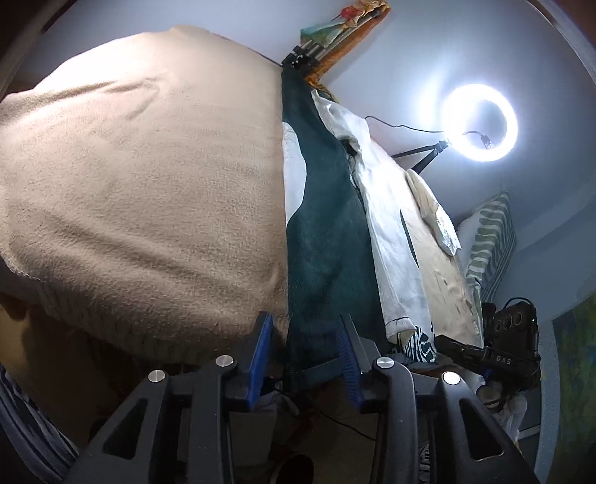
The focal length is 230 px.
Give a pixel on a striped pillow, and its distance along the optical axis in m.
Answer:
(492,242), 0.743 m

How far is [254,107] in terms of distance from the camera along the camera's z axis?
222mm

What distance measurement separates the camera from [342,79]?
1.549 ft

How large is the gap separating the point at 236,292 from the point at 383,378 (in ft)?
0.289

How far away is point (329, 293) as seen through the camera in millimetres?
171

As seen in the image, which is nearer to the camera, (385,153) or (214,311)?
(214,311)

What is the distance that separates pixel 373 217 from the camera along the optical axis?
268 mm

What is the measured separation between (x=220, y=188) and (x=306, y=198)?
80mm

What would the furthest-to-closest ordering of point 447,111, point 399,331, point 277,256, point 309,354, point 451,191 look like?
point 451,191
point 447,111
point 399,331
point 277,256
point 309,354

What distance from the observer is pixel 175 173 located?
0.415 feet

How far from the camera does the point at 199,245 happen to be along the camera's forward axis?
0.401 feet

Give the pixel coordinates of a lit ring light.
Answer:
[479, 123]

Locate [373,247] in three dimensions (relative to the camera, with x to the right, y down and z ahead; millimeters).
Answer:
(80, -9, 239)

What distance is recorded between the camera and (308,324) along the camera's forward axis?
14.5 centimetres

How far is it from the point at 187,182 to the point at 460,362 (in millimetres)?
333

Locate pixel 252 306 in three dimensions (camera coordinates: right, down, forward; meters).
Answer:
(-0.027, 0.028, 0.124)

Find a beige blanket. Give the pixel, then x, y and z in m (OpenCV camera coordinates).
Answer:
[142, 179], at (-0.096, -0.047, 0.108)

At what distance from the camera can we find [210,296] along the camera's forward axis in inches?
4.37

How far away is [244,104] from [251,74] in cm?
12.5

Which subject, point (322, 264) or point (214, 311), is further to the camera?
point (322, 264)
